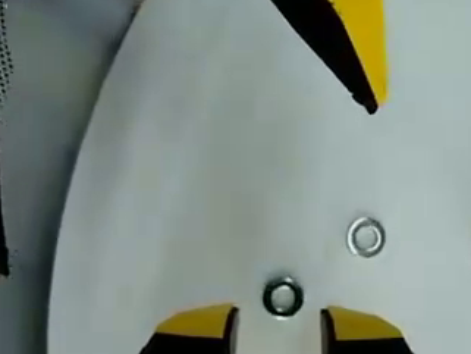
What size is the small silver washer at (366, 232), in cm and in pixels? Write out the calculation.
True size ≈ 1.9 cm
Edge pixels: (366, 216), (366, 256)
Size in pixels = 256 - 216 = 40 px
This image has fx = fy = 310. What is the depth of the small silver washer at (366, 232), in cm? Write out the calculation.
Depth = focal length · true size / size in pixels = 310 · 1.9 / 40 = 14.7 cm
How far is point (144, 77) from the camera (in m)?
0.17
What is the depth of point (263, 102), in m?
0.16
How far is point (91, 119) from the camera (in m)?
0.16
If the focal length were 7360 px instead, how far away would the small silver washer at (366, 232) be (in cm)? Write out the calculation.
Depth = focal length · true size / size in pixels = 7360 · 1.9 / 40 = 349.6 cm
